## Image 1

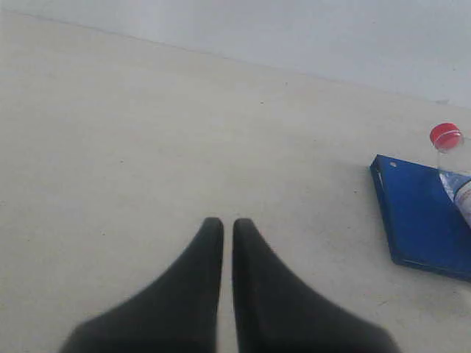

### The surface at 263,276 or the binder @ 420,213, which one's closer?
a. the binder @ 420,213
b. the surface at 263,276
b.

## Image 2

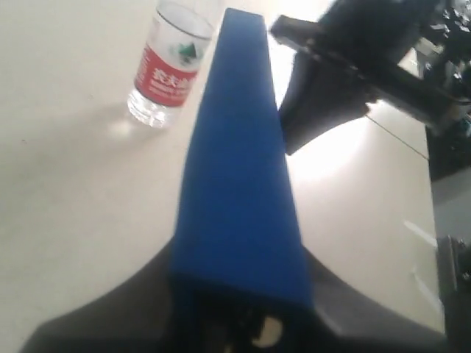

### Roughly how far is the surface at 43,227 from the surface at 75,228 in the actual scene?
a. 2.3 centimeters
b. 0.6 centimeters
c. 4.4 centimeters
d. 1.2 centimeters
a.

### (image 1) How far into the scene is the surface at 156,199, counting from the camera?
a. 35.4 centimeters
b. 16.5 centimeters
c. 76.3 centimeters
a.

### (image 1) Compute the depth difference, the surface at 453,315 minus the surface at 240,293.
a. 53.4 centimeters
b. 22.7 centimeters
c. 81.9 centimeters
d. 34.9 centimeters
b.

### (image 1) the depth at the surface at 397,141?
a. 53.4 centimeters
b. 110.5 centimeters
a.

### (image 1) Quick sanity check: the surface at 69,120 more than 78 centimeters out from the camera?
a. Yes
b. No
b.

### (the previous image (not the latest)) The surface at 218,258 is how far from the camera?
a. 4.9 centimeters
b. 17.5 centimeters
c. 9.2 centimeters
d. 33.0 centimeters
c.

